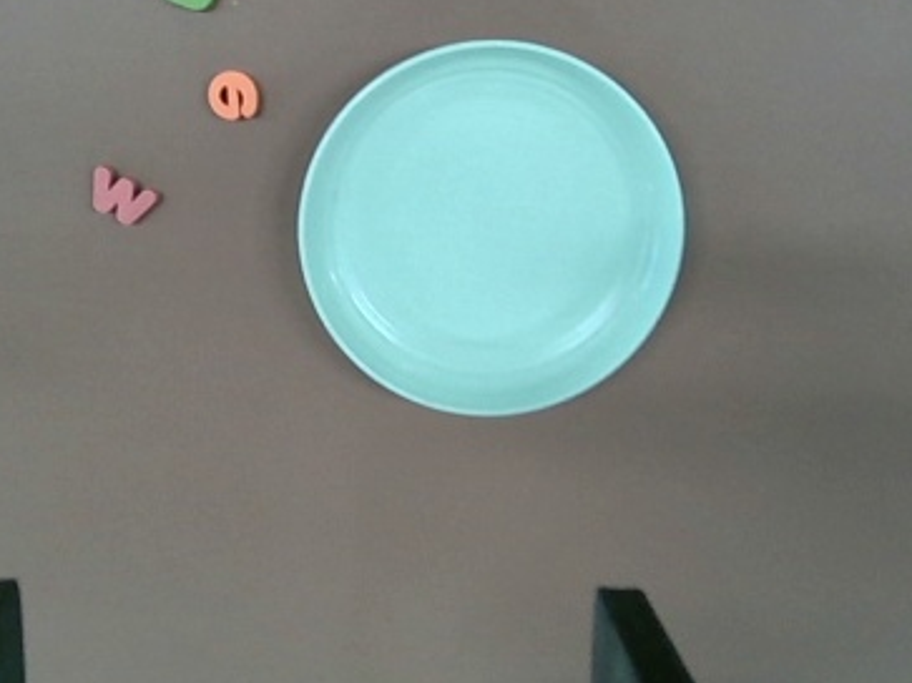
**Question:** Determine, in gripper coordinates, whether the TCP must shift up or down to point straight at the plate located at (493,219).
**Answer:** up

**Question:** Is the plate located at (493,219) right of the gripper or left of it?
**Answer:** right

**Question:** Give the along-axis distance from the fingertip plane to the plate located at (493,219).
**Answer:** about 14.3 in

